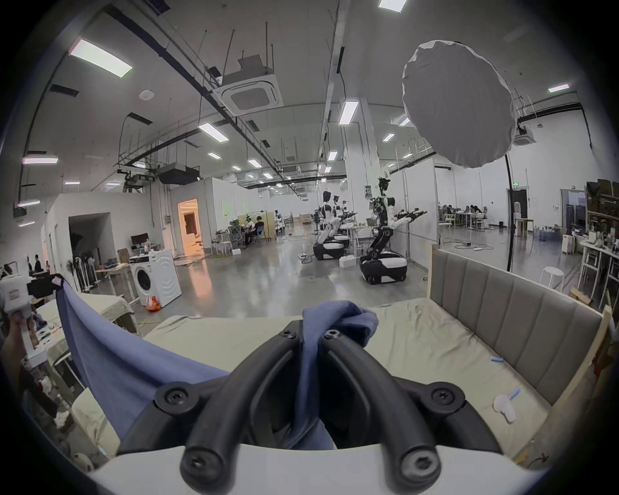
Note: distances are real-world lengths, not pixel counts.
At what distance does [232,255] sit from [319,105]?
652.8 cm

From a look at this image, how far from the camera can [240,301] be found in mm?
2489

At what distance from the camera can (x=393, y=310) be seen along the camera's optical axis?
1.062 metres

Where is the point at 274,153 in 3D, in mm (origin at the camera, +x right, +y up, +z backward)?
(-1872, 5014, -8824)

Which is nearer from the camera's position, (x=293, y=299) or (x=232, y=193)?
(x=293, y=299)

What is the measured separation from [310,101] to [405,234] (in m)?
5.801

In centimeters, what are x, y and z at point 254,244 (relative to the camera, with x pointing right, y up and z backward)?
(-239.2, 17.0, -772.3)

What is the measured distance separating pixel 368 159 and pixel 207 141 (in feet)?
23.478

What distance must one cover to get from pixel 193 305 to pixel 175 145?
7.839 metres

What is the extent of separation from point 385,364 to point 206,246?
8.083 meters

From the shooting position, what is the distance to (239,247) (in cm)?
699.5

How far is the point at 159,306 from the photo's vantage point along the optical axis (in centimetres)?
214.4

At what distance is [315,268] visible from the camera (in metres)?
3.775

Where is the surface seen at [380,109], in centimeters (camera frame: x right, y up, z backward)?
(291.2, 572.0, -578.3)

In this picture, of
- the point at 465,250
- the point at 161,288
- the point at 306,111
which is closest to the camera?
the point at 161,288

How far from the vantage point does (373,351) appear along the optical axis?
29.08 inches

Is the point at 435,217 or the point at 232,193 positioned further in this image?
the point at 232,193

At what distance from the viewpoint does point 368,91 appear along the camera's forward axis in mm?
4638

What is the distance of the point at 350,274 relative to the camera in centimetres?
318.7

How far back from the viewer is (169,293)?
2.423 m

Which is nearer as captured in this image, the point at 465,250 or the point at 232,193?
the point at 465,250

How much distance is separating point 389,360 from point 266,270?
3.577 meters

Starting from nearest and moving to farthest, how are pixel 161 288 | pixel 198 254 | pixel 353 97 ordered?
pixel 161 288 < pixel 353 97 < pixel 198 254
